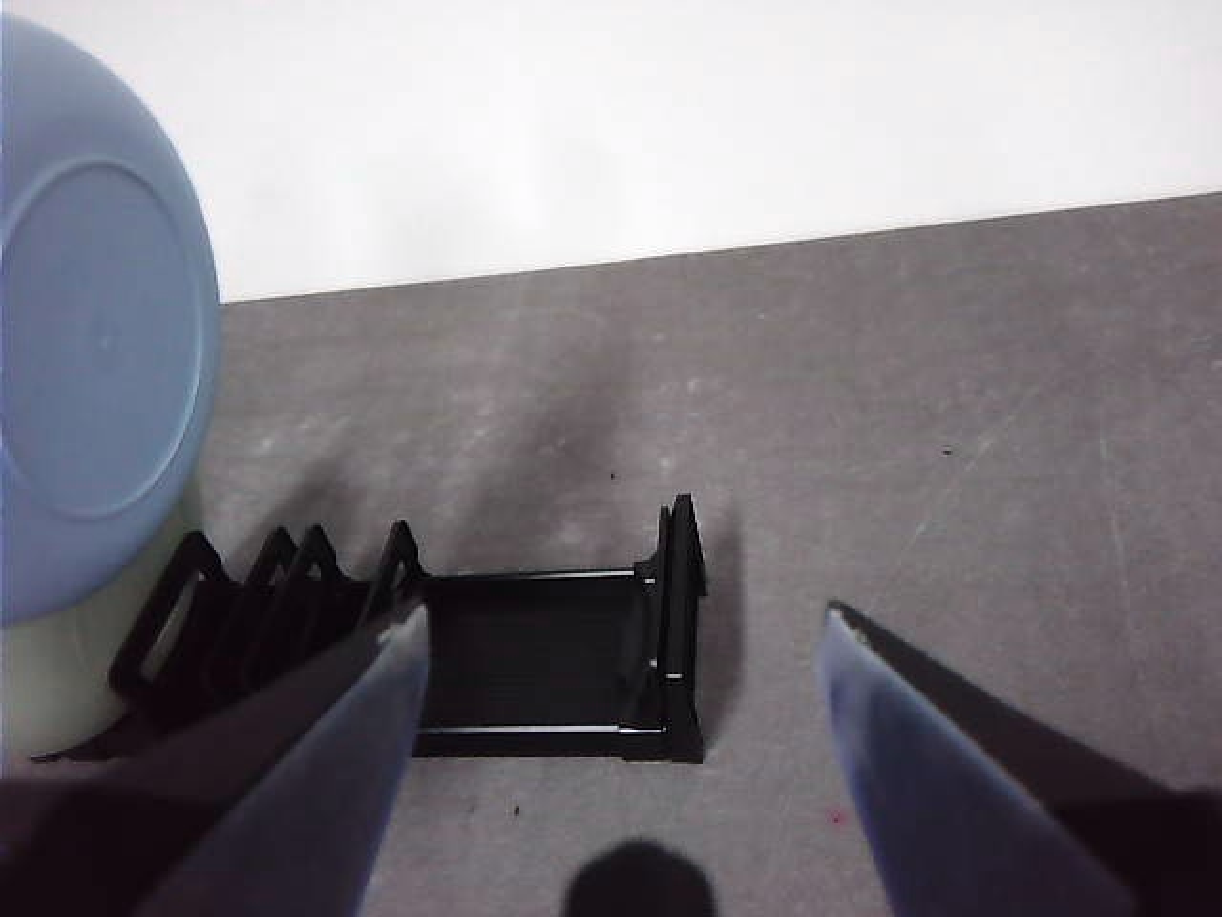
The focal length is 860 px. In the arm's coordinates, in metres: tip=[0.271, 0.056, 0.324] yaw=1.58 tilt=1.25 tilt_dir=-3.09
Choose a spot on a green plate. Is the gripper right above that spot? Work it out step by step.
Green plate: pixel (41, 669)
Where the gripper would land: below the picture
Gap right in the picture ≈ -0.304 m
Gap up in the picture ≈ 0.163 m
Picture right, in the arm's axes = (cos(yaw), sin(yaw)) = (cos(1.58), sin(1.58)) = (-0.009, 1.000)
Picture up, in the arm's axes = (-sin(yaw), cos(yaw)) = (-1.000, -0.009)
Move = gap right × picture right + gap up × picture up = -0.304 × (-0.009, 1.000) + 0.163 × (-1.000, -0.009) = (-0.160, -0.305) m
New position = tip + move = (0.271, 0.056) + (-0.160, -0.305) = (0.111, -0.249) m
Distance to move = √((-0.160)² + (-0.305)²) = 0.344 m
Lined up (within 0.02 m)? 0.344 ≥ 0.02, so no
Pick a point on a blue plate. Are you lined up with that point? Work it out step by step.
Blue plate: pixel (96, 346)
Where the gripper would land: below the picture
Gap right in the picture ≈ -0.191 m
Gap up in the picture ≈ 0.172 m
Picture right, in the arm's axes = (cos(yaw), sin(yaw)) = (cos(1.58), sin(1.58)) = (-0.009, 1.000)
Picture up, in the arm's axes = (-sin(yaw), cos(yaw)) = (-1.000, -0.009)
Move = gap right × picture right + gap up × picture up = -0.191 × (-0.009, 1.000) + 0.172 × (-1.000, -0.009) = (-0.170, -0.193) m
New position = tip + move = (0.271, 0.056) + (-0.170, -0.193) = (0.101, -0.137) m
Distance to move = √((-0.170)² + (-0.193)²) = 0.257 m
Lined up (within 0.02 m)? 0.257 ≥ 0.02, so no
